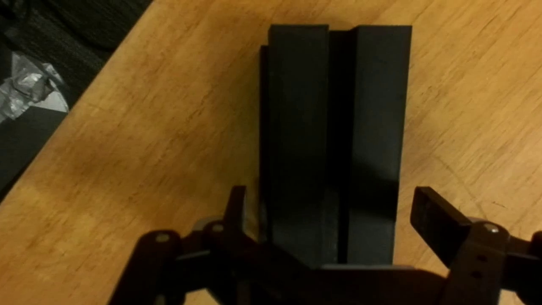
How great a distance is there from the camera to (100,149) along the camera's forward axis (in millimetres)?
165

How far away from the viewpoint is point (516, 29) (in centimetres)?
17.4

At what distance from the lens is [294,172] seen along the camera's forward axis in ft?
0.462

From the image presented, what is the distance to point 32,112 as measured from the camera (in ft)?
0.778

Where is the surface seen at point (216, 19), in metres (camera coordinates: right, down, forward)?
(-0.029, -0.068, 0.158)

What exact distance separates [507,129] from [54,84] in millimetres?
313

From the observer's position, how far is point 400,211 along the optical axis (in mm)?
193

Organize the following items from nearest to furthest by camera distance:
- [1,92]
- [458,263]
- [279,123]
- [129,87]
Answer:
1. [458,263]
2. [279,123]
3. [129,87]
4. [1,92]

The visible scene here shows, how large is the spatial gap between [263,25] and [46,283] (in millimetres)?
189

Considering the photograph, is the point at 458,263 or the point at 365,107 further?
the point at 365,107

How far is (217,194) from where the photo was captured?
0.179 metres

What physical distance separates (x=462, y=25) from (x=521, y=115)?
0.217ft

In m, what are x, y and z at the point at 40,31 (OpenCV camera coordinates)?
(-0.706, -0.372, 0.948)

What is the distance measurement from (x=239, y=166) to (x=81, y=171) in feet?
0.278

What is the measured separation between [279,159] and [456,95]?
116mm

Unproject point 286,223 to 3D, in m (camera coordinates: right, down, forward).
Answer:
(0.006, 0.033, 0.148)

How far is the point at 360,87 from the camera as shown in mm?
135

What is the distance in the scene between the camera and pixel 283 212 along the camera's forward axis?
5.77 inches

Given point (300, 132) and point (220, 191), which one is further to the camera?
point (220, 191)

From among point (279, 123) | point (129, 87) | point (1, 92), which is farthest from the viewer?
point (1, 92)

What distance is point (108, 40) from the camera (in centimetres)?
97.2

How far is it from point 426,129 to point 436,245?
0.072 meters

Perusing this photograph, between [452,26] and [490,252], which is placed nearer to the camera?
[490,252]
